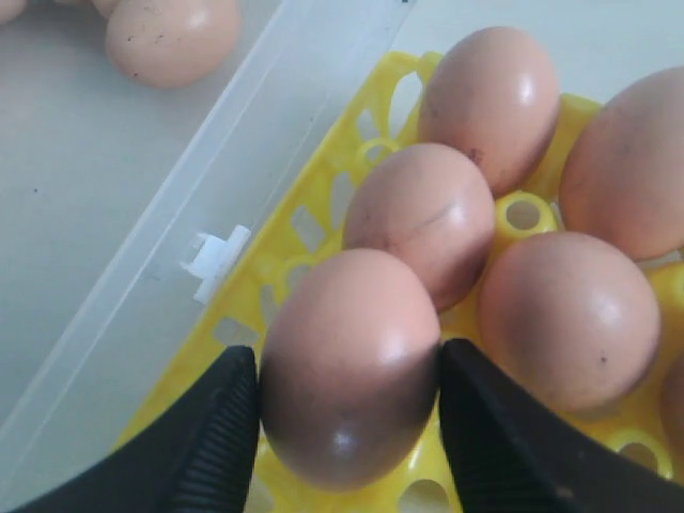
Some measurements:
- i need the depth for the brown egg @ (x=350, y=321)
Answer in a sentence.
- The distance from the camera to the brown egg @ (x=350, y=321) is 10.6 cm.
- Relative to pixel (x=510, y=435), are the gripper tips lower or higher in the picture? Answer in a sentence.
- The gripper tips are higher in the picture.
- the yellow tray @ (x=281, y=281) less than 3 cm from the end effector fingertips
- no
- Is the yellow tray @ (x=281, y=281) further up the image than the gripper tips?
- Yes.
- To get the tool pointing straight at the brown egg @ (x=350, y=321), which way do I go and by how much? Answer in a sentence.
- The lateral and vertical move bringing the gripper in line with the brown egg @ (x=350, y=321) is 0.0 cm right and 2.0 cm up.
